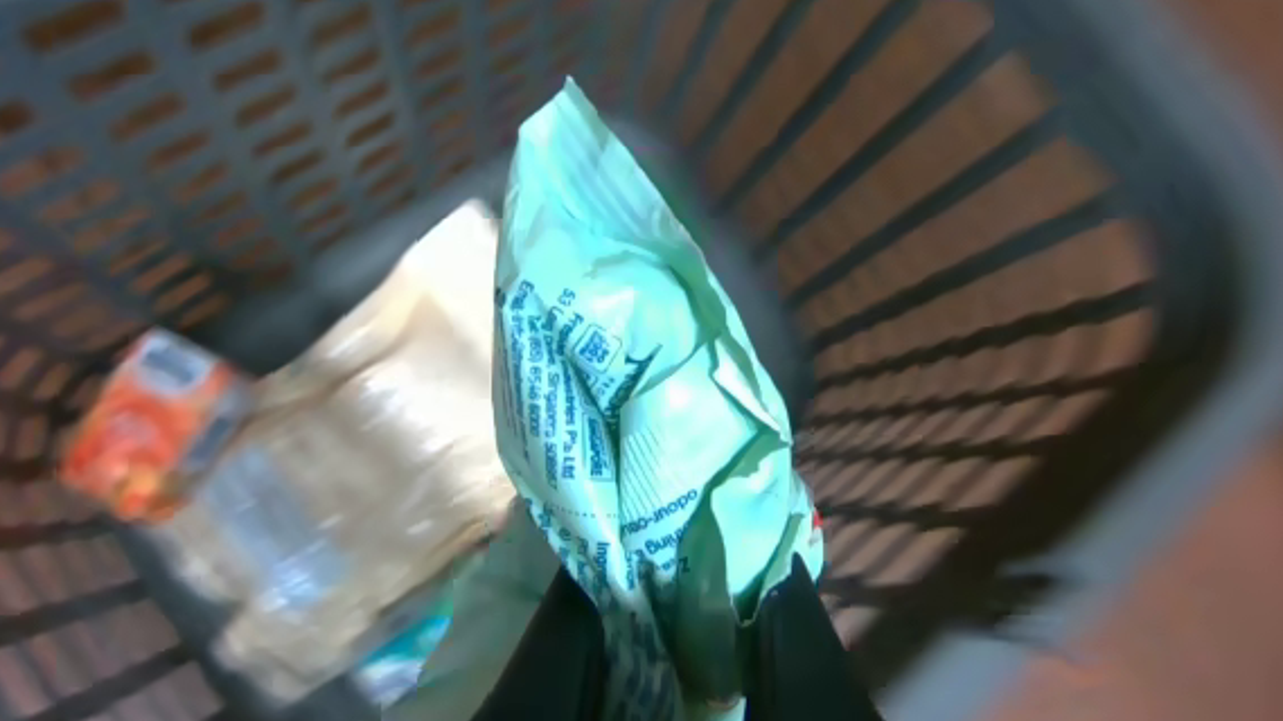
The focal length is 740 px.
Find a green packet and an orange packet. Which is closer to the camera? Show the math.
Green packet: at (641, 415), depth ≈ 7.8 cm
Orange packet: at (165, 415), depth ≈ 32.6 cm
Compare the depths: 7.8 < 32.6
Closer to the camera: green packet
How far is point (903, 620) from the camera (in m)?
0.209
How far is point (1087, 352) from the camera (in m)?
0.275
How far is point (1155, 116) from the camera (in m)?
0.239
